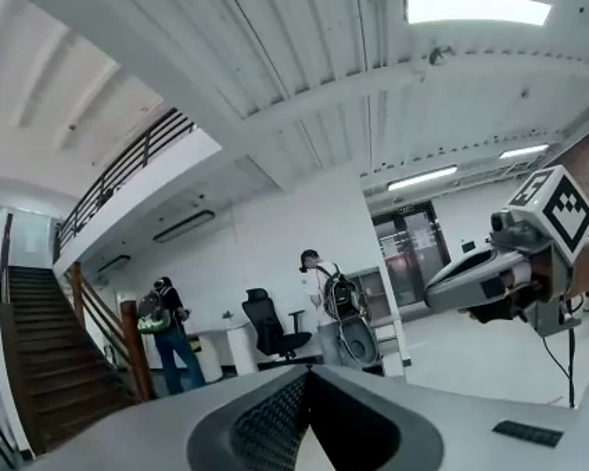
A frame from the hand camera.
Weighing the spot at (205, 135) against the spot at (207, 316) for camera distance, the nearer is the spot at (205, 135).
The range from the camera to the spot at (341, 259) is 2.60 meters.
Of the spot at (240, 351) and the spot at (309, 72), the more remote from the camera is the spot at (240, 351).
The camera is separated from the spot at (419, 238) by 4.59 meters.
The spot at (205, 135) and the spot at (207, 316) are 2.53 meters apart.
